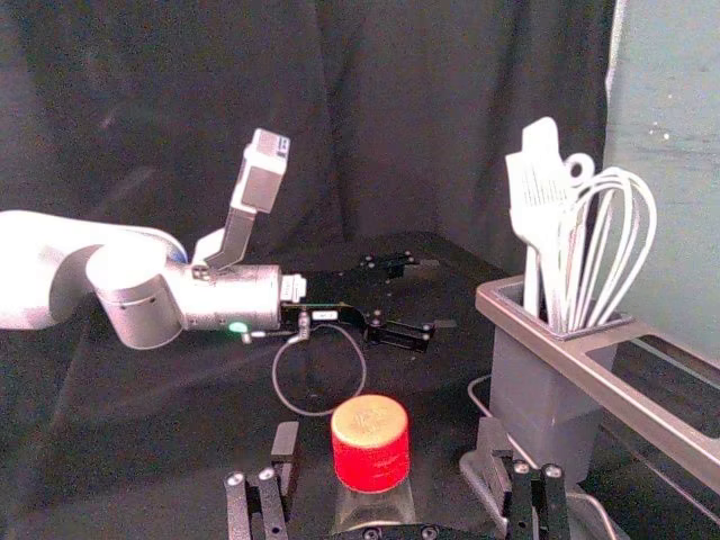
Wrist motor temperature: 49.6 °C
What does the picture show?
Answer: A gripper's fingers are on either side of a clear container with a red lid, with another robot arm to the left and a holder of white kitchen utensils to the right.
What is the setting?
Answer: It is a robot workspace with black cloth covering the surface and a dark curtain behind it.
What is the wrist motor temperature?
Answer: The wrist motor temperature is 49.6 °C.
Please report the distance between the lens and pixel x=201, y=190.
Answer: about 745 millimetres
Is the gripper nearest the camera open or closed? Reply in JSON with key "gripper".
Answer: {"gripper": "open"}
